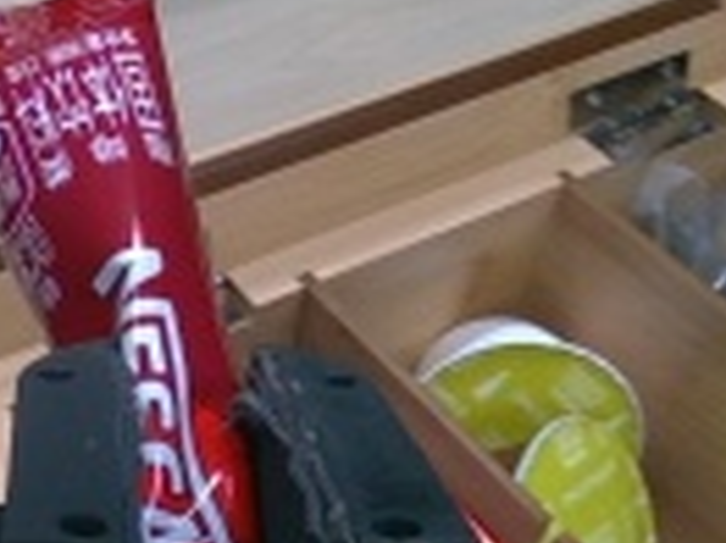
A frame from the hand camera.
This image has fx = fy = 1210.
How far from the camera would you say point x=484, y=58 is? Answer: 289 mm.
Estimate the distance that separates point x=396, y=174 and point x=568, y=340. Answer: 60 mm.
How far back from the lens is point x=568, y=340? Answer: 295 mm.
Point x=2, y=313 is how far from the camera? Answer: 219 mm.
If I'm looking through this camera, how far away is point x=396, y=174? Answer: 269 mm.
please estimate depth for point x=656, y=479 Answer: 286 mm.
depth of point x=224, y=534 Answer: 96 mm.
